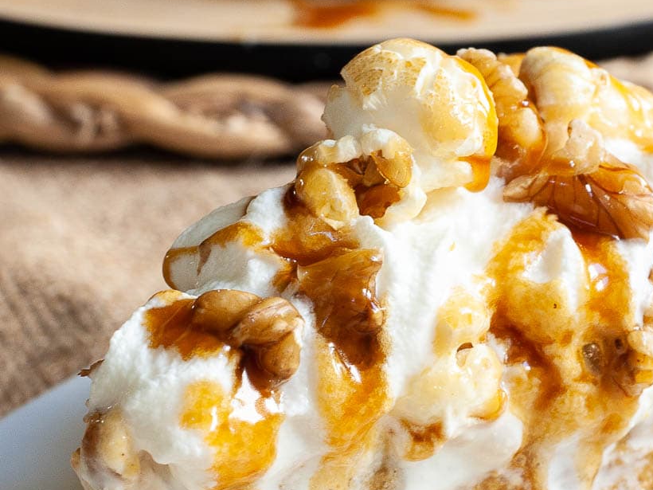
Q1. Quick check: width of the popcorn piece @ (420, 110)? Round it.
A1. 1 inch

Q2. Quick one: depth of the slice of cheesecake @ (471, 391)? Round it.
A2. 13 inches

